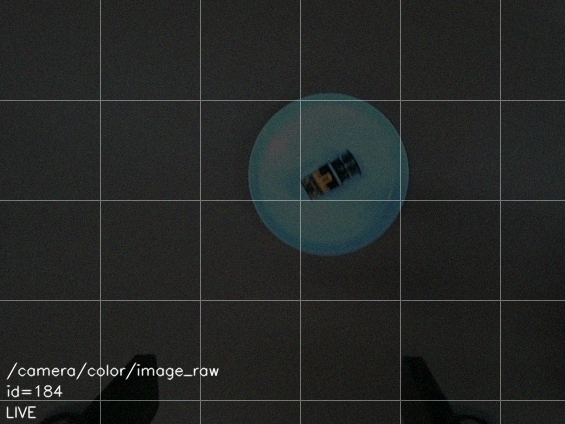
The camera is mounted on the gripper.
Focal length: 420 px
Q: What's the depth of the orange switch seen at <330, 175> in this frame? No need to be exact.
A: 0.46 m or so.
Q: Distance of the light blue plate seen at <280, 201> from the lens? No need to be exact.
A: 0.50 m.
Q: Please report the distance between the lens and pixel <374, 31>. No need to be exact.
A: I'd say 0.48 m.
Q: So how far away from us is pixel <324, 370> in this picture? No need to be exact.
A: It's about 0.53 m away.
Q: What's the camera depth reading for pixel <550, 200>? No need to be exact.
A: It's roughly 0.49 m from the lens.
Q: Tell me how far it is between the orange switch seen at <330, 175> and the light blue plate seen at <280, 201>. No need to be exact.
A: Approximately 0.07 m.
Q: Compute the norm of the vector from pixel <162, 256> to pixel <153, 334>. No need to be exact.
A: It's about 0.10 m.
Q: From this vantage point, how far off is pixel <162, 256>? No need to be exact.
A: Depth: 0.52 m.
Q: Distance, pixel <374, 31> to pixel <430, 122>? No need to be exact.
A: approx 0.12 m
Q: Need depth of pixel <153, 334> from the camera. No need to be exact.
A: About 0.53 m.
